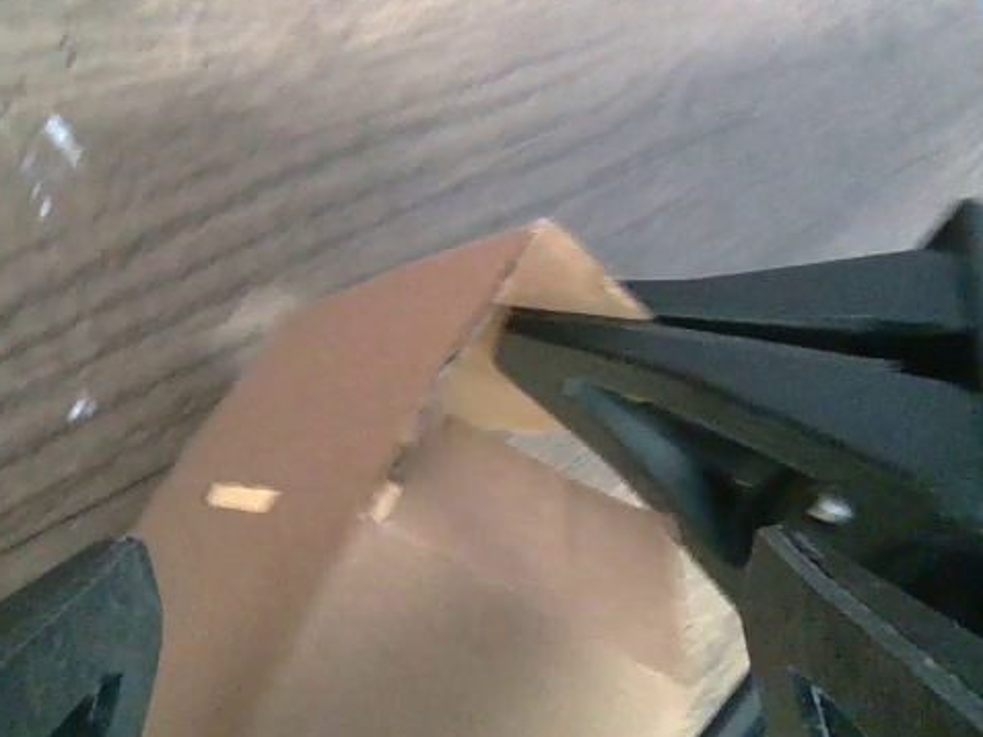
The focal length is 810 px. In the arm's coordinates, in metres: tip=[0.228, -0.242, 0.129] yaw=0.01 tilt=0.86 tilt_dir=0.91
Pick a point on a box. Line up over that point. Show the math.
Box: at (394, 595)
Spot straight below the gripper: (364, 564)
Error right in the picture ≈ 0.004 m
Error up in the picture ≈ -0.005 m
Picture right, in the arm's axes = (cos(yaw), sin(yaw)) = (cos(0.01), sin(0.01)) = (1.000, 0.010)
Picture up, in the arm's axes = (-sin(yaw), cos(yaw)) = (-0.010, 1.000)
Move = error right × picture right + error up × picture up = 0.004 × (1.000, 0.010) + (-0.005) × (-0.010, 1.000) = (0.004, -0.005) m
Goal = tip + move = (0.228, -0.242) + (0.004, -0.005) = (0.232, -0.247) m
Length of the move = √(0.004² + (-0.005)²) = 0.006 m
Lined up before moving (within 0.02 m)? 0.006 < 0.02, so yes
